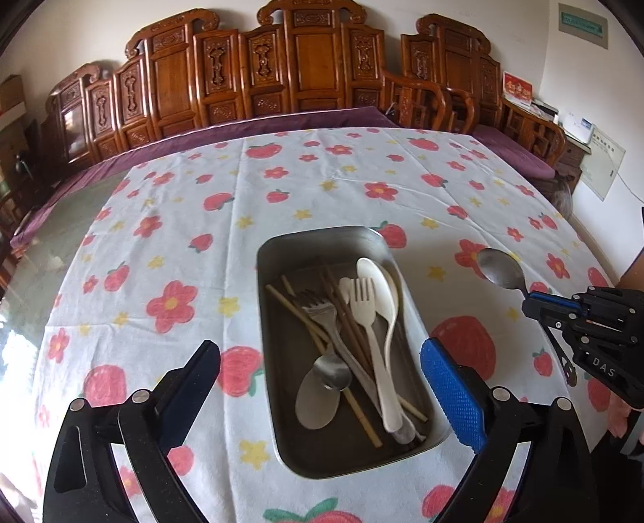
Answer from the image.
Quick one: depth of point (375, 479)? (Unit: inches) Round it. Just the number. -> 6
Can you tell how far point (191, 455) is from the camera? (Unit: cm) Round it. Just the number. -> 15
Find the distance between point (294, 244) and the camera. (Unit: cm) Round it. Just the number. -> 25
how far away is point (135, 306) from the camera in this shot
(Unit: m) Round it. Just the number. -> 0.25
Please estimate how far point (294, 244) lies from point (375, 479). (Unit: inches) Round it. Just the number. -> 9
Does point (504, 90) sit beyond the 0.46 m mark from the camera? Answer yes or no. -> Yes.
